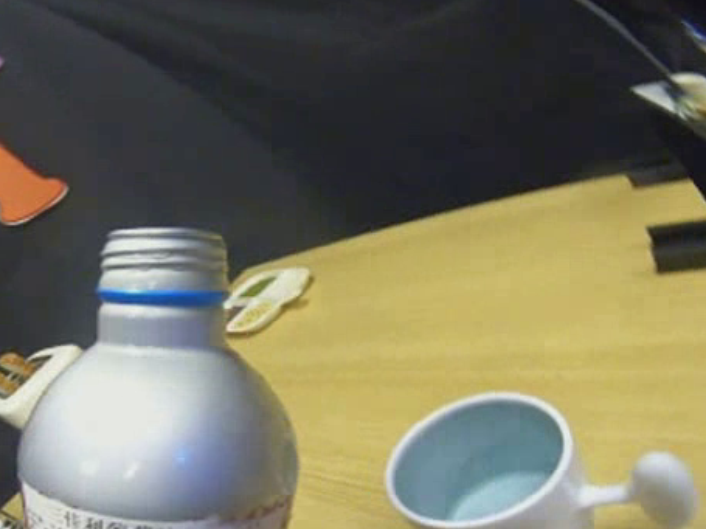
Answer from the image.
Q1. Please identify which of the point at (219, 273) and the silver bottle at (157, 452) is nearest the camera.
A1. the silver bottle at (157, 452)

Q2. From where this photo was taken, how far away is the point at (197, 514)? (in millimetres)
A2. 76 mm

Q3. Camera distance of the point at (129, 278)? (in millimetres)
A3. 89 mm

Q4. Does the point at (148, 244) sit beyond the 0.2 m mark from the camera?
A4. no

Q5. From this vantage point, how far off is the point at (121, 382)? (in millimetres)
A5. 83 mm

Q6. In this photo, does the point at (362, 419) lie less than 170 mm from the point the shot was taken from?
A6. no

